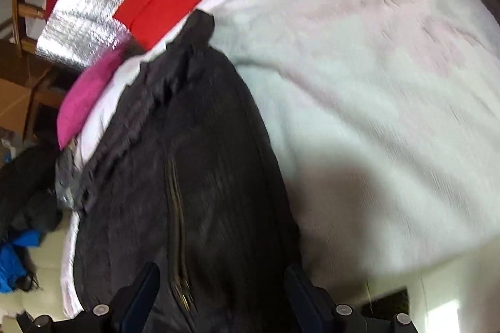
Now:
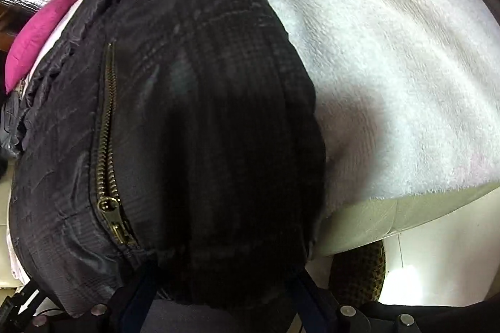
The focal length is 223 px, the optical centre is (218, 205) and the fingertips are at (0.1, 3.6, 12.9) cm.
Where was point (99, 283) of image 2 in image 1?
[166, 330]
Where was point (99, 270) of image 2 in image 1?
[166, 322]
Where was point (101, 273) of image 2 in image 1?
[167, 324]
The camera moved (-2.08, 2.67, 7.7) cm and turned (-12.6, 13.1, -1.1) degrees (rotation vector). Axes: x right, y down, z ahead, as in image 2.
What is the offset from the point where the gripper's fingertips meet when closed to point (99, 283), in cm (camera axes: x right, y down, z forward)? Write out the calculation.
Same point in image 1: (166, 330)
Lens distortion: too large to triangulate
Estimated depth ≈ 11.3 cm
Right of the camera ≈ -7.1 cm
Down from the camera ≈ 4.7 cm
From the fingertips = (right, down, depth) − fingertips = (-7.1, 4.7, 11.3) − (0.1, 3.6, 12.9) = (-7.2, 1.1, -1.6) cm
If I closed now, would that point be between the fingertips? no
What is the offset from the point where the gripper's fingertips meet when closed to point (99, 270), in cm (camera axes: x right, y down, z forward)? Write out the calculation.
Same point in image 1: (166, 322)
Lens distortion: too large to triangulate
Estimated depth ≈ 10.9 cm
Right of the camera ≈ -6.7 cm
Down from the camera ≈ 3.7 cm
From the fingertips = (right, down, depth) − fingertips = (-6.7, 3.7, 10.9) − (0.1, 3.6, 12.9) = (-6.8, 0.1, -2.0) cm
If I closed now, would that point be between the fingertips? no
